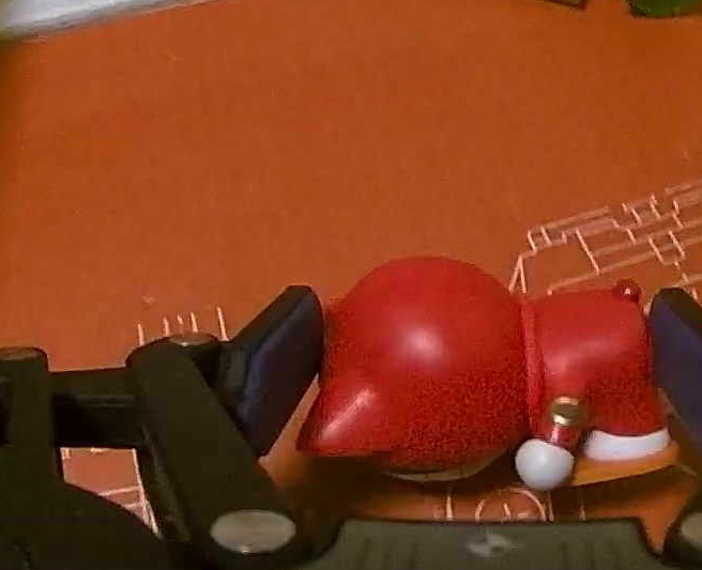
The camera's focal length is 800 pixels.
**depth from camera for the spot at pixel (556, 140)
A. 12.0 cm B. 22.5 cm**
B

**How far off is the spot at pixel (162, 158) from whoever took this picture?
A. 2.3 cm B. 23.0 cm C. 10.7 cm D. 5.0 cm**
B

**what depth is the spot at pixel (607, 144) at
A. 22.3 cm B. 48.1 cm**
A

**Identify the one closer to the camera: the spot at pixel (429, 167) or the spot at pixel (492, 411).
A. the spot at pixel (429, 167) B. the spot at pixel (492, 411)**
B

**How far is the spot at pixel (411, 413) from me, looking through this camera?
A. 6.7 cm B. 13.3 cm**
B

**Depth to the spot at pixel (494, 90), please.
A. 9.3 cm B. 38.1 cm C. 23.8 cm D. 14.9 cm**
C

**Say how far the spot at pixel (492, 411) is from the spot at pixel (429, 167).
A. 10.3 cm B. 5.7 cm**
A

